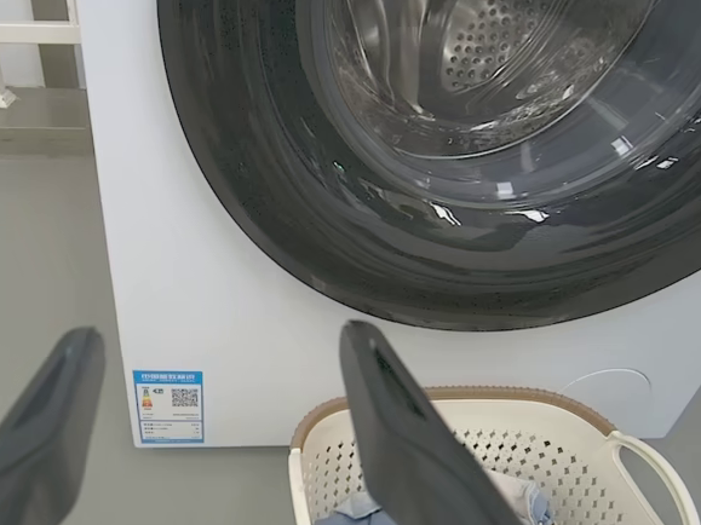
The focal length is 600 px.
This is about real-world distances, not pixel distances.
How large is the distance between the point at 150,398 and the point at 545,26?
450mm

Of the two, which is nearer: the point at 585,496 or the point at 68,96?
the point at 585,496

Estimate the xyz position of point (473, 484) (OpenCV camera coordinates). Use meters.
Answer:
(0.015, 0.027, 0.078)

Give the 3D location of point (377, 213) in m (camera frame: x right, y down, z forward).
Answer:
(0.018, -0.035, 0.442)

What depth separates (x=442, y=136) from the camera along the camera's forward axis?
481mm

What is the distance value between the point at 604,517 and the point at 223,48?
0.485 m

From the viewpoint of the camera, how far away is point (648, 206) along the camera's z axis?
0.475 metres

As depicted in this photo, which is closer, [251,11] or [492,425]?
[251,11]

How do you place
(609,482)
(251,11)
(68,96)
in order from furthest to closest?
(68,96) > (609,482) > (251,11)

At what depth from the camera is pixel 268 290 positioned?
1.604ft

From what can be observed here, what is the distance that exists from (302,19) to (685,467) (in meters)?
0.621

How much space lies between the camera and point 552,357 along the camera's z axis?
603 mm

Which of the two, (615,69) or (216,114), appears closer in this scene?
(216,114)

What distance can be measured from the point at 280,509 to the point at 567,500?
0.258 metres

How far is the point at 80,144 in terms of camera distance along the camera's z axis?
3.273 feet

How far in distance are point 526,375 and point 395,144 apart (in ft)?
0.922

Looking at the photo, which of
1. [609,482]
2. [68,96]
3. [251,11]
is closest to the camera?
[251,11]

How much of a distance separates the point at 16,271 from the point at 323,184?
57.8cm

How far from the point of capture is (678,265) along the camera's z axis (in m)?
0.496

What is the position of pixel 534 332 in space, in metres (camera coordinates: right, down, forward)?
(0.162, 0.062, 0.578)

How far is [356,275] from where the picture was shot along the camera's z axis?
1.498 ft

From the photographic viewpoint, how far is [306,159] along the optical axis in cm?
41.1

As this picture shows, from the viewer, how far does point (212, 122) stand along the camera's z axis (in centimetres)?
37.1
